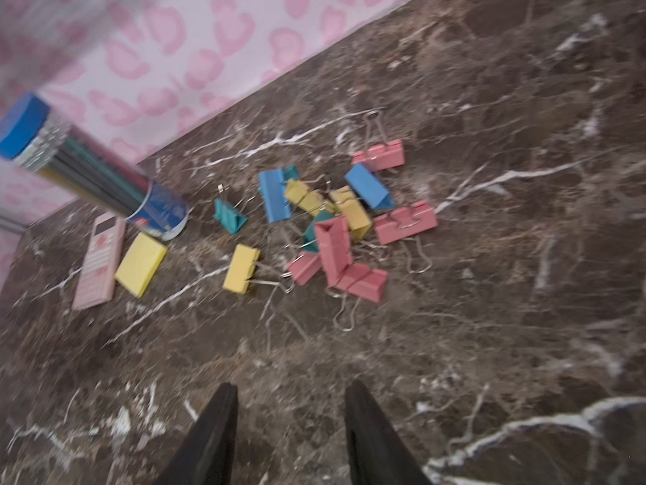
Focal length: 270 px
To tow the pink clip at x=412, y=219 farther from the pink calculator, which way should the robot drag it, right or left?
right
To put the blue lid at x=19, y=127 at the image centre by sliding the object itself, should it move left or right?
right
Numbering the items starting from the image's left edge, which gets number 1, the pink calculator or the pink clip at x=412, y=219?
the pink calculator
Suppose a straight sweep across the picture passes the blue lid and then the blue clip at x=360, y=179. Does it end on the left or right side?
right
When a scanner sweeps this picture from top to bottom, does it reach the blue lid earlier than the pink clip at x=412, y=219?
yes
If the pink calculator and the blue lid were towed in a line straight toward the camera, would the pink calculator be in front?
no
